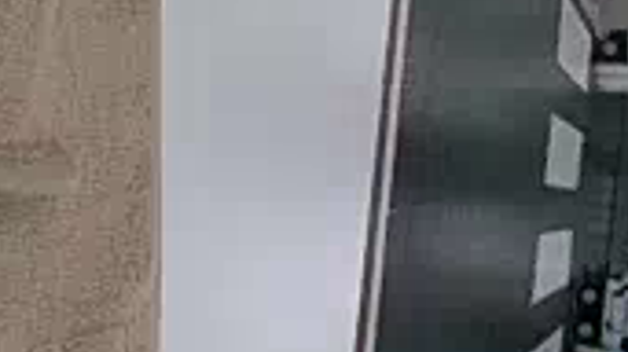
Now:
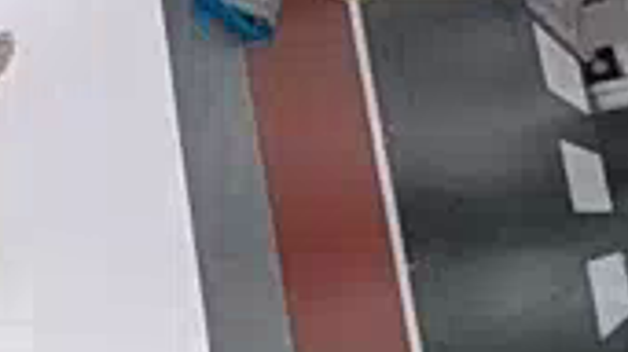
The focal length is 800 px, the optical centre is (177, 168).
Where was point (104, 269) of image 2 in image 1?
[308, 311]
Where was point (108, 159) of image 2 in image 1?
[327, 217]
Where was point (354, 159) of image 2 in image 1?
hidden
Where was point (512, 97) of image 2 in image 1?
[522, 61]
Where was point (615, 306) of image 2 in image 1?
[551, 276]
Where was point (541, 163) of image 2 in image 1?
[528, 130]
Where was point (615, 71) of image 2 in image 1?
[621, 56]
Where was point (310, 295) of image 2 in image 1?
hidden
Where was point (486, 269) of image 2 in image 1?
[453, 222]
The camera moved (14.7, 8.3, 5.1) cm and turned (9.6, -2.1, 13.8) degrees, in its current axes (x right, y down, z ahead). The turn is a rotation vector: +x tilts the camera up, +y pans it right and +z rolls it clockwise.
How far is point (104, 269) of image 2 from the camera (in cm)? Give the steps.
Match in image 1: (308, 311)
Lens distortion: small
Without the rotation = (308, 311) rotated by (-9.6, 2.1, -13.8) degrees = (393, 414)
Parallax in x = 393 - 104 = 289 px
Pixels from centre = 393 - 177 = 216 px
Depth = (focal length * move right - pixels from centre * move ahead) / parallax = (800 * 14.7 - 216 * 5.1) / 289 = (11760 - 1101.6) / 289 = 10658.4 / 289 = 36.9 cm
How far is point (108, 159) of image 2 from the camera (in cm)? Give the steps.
Match in image 1: (327, 217)
Lens distortion: small
Without the rotation = (327, 217) rotated by (-9.6, 2.1, -13.8) degrees = (385, 311)
Parallax in x = 385 - 108 = 277 px
Pixels from centre = 385 - 177 = 208 px
Depth = (focal length * move right - pixels from centre * move ahead) / parallax = (800 * 14.7 - 208 * 5.1) / 277 = (11760 - 1060.8) / 277 = 10699.2 / 277 = 38.6 cm
